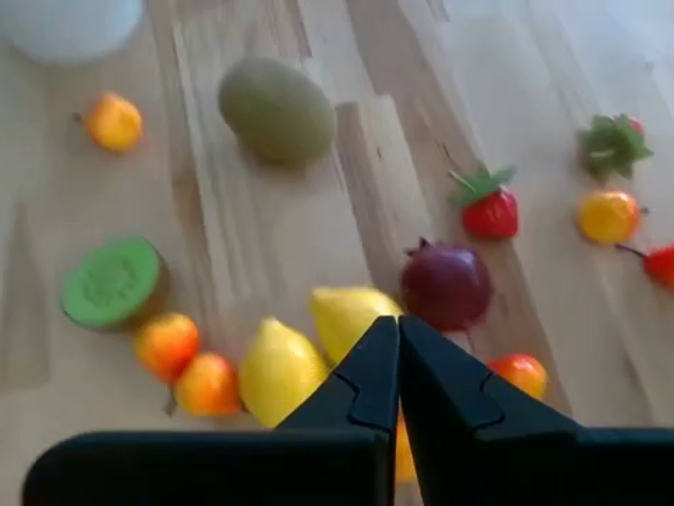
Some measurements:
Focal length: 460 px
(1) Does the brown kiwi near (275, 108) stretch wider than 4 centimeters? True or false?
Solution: True.
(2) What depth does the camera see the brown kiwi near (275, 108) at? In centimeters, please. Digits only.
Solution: 24.7
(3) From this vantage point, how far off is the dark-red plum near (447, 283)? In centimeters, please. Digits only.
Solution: 22.4
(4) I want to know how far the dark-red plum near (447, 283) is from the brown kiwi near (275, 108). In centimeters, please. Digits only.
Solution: 13.0
